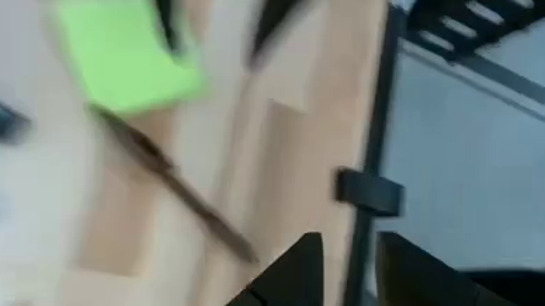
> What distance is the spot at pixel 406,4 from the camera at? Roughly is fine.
about 40 cm
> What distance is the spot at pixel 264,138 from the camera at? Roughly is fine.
about 33 cm
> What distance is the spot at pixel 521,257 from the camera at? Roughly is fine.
about 150 cm
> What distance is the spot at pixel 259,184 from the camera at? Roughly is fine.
about 32 cm
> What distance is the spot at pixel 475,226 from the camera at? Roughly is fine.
about 146 cm
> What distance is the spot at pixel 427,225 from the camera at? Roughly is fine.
about 139 cm
